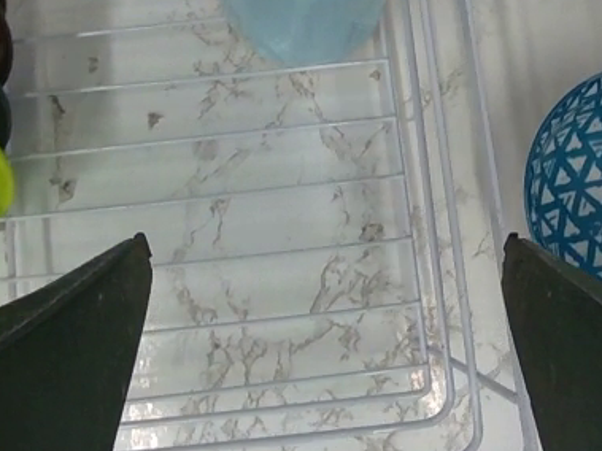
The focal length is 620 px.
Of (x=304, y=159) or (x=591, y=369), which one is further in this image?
(x=304, y=159)

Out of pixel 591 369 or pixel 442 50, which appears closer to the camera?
pixel 591 369

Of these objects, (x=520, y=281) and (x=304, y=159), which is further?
(x=304, y=159)

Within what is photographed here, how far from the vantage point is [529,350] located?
13.0 cm

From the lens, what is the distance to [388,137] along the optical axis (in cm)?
32.0

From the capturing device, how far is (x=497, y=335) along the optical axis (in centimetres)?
31.6

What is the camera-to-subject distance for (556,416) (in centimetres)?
11.6

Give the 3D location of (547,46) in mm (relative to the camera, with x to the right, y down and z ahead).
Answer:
(131, -95, 317)

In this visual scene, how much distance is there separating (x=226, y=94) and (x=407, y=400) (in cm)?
18.2

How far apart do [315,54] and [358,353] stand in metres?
0.150

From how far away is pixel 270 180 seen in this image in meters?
0.323

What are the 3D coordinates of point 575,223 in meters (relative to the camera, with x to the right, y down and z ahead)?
(0.137, -0.001, 0.304)

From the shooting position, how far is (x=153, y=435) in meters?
0.324

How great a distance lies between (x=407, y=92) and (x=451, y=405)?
161 millimetres

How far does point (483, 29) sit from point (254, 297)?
18.5 cm

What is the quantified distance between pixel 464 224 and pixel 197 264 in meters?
0.139

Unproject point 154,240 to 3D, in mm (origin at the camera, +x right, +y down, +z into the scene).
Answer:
(-75, 7, 325)

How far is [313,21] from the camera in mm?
245

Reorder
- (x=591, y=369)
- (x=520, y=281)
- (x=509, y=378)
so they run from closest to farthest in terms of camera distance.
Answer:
(x=591, y=369), (x=520, y=281), (x=509, y=378)

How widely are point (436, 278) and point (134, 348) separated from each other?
20.4cm

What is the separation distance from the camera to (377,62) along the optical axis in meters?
0.306

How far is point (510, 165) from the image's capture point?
0.317 meters

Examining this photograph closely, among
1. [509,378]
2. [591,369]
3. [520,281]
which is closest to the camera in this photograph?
[591,369]
